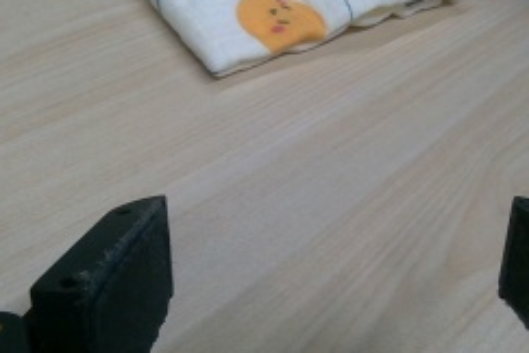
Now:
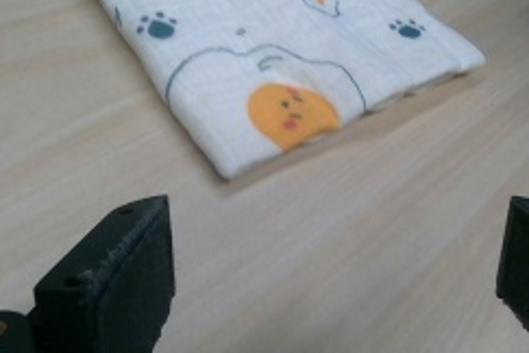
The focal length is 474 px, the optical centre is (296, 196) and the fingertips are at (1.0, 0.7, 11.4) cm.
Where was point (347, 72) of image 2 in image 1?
out of view
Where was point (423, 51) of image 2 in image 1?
out of view
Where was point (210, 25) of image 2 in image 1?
out of view
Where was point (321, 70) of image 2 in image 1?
out of view
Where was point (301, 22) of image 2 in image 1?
out of view
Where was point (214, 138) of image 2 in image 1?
[202, 34]
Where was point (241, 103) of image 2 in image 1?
[230, 8]
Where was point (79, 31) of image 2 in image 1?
out of view
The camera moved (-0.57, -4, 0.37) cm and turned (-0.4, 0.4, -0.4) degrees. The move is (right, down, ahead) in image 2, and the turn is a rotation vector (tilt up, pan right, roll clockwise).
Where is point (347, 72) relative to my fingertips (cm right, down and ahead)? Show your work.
In image 1: out of view, so can't triangulate
Depth ~ 19.6 cm
Right of the camera = (x - centre x) * depth / focal length = (347 - 296) * 19.6 / 474 = 2.1 cm
Down from the camera = (y - centre y) * depth / focal length = (72 - 196) * 19.6 / 474 = -5.1 cm
Offset = (right, down, depth) - fingertips = (2.1, -5.1, 19.6) - (1.0, 0.7, 11.4) = (1.1, -5.8, 8.2) cm
Would the fingertips close on that exact spot? no
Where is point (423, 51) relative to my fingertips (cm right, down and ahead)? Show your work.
In image 1: out of view, so can't triangulate
Depth ~ 22.2 cm
Right of the camera = (x - centre x) * depth / focal length = (423 - 296) * 22.2 / 474 = 5.9 cm
Down from the camera = (y - centre y) * depth / focal length = (51 - 196) * 22.2 / 474 = -6.8 cm
Offset = (right, down, depth) - fingertips = (5.9, -6.8, 22.2) - (1.0, 0.7, 11.4) = (4.9, -7.5, 10.8) cm
Would the fingertips close on that exact spot? no
